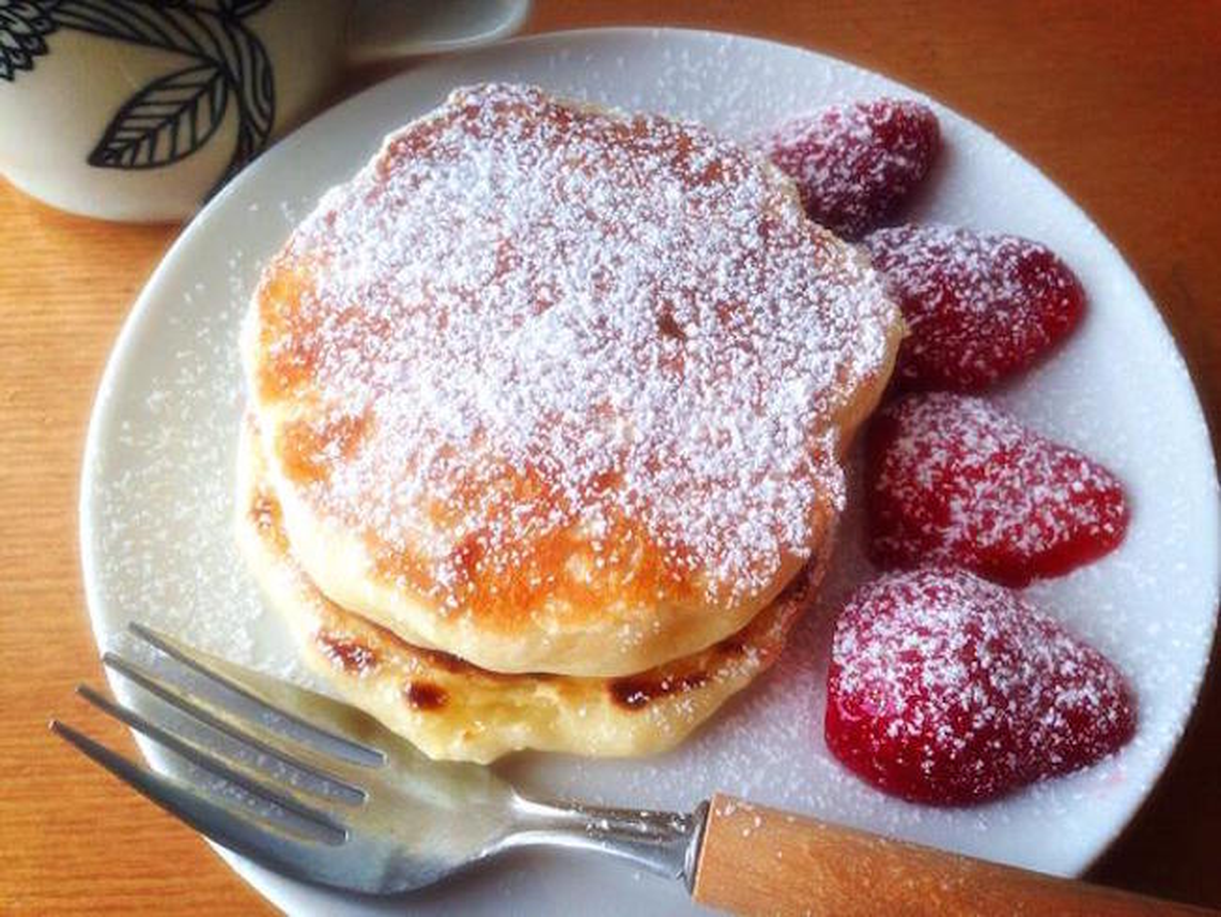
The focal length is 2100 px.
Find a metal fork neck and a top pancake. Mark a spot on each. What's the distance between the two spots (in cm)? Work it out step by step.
Metal fork neck: at (613, 833), depth ≈ 28.7 cm
Top pancake: at (560, 384), depth ≈ 30.1 cm
Difference in the image plane ≈ 6.2 cm
Depth difference = 30.1 - 28.7 = 1.4 cm
Straight-line distance = √(difference in the image plane² + depth difference²) = √(6.2² + 1.4²) = 6.4 cm
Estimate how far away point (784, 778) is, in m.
0.30
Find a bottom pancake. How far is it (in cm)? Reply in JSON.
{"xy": [479, 694], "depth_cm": 30.1}
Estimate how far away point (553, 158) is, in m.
0.33
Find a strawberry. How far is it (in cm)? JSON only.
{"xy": [964, 692], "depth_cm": 29.1}
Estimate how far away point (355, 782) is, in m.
0.29
